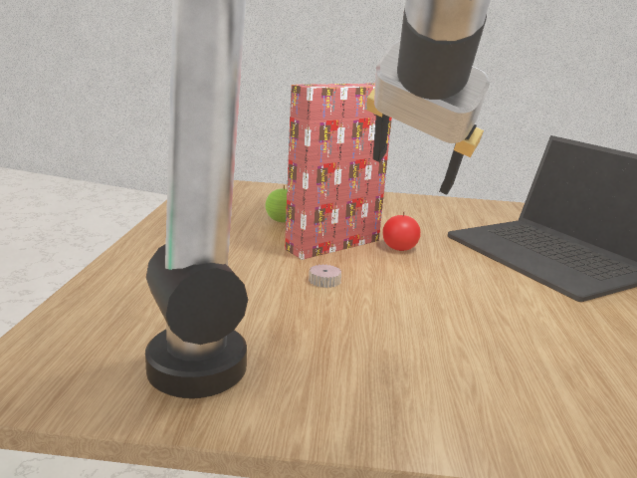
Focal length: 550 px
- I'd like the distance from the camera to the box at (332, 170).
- ~96.1 cm
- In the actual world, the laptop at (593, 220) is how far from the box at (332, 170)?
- ~54.4 cm
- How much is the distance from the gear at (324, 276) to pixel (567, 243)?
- ~54.6 cm
